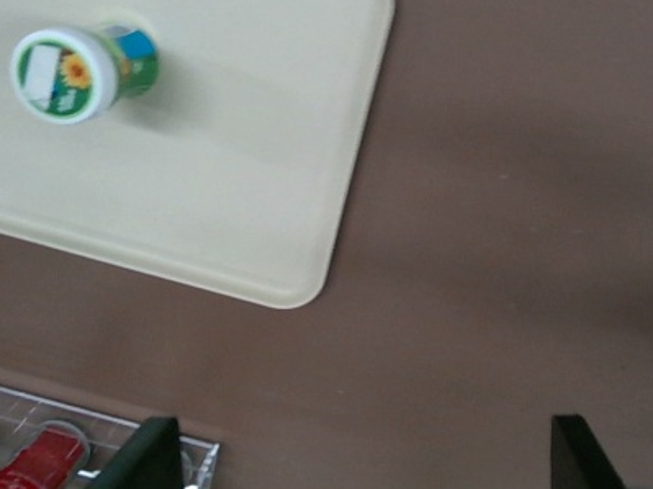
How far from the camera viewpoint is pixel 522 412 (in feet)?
1.687

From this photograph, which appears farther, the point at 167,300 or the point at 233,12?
the point at 167,300

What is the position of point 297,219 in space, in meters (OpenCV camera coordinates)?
(-0.021, -0.019, 0.476)

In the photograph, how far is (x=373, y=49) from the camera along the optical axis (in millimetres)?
415

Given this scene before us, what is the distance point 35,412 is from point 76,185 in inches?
8.77

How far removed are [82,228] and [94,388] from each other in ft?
0.495

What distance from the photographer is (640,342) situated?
47.1 cm

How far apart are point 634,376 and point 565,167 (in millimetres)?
188

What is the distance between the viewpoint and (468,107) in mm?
421

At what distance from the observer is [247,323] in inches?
20.58

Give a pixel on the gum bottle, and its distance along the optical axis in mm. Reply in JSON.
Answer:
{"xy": [82, 74], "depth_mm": 369}

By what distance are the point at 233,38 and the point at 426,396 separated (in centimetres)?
31.7

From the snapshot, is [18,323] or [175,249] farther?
[18,323]

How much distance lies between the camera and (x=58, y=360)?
56.9 centimetres

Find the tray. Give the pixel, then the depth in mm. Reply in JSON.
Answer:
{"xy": [256, 205], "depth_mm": 477}

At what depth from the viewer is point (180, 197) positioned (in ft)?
1.592

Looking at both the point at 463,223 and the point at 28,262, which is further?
the point at 28,262

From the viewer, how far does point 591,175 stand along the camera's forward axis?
425 millimetres

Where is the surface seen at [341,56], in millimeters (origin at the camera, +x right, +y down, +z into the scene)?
(10, -127, 421)
